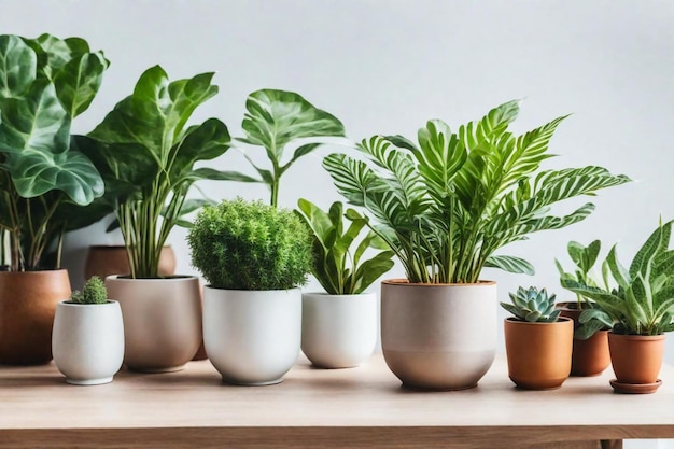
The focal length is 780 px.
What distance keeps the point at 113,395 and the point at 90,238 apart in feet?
1.56

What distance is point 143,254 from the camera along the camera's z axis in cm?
129

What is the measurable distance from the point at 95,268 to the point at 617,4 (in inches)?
43.5

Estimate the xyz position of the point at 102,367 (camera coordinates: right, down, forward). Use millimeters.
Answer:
(-343, 210, 1144)

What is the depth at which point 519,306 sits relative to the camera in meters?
1.12

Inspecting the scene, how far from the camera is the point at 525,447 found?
0.94m

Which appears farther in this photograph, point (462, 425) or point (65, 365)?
point (65, 365)

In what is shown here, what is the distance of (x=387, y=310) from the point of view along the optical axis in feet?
3.74

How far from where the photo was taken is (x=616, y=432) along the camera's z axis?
3.05ft

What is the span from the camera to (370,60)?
59.2 inches

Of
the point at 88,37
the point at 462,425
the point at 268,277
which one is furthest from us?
the point at 88,37

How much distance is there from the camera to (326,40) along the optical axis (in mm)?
1502

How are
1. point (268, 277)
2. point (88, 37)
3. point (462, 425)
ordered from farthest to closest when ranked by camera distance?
point (88, 37)
point (268, 277)
point (462, 425)

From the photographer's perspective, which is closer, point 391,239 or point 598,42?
point 391,239

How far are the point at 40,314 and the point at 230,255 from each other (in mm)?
371

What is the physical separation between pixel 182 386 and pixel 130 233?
303mm

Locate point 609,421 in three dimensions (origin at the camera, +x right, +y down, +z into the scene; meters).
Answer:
(0.33, 0.24, 0.94)

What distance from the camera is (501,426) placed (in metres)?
0.92

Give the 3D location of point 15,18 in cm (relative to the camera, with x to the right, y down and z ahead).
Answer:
(-61, -39, 149)

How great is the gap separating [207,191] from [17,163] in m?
0.46

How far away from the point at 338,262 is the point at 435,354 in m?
0.27

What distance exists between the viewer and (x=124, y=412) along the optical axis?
985 mm
